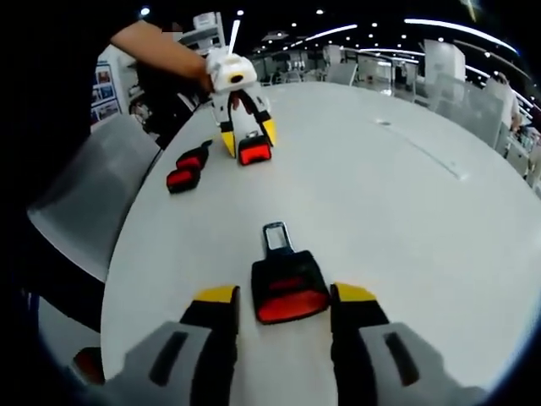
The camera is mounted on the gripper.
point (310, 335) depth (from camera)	10cm.
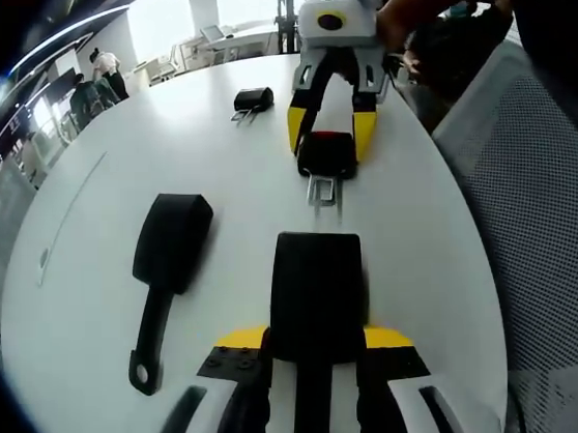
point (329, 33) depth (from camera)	16cm.
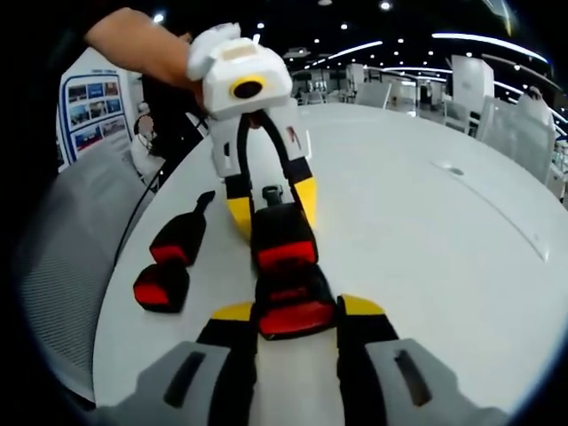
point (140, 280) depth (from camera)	12cm.
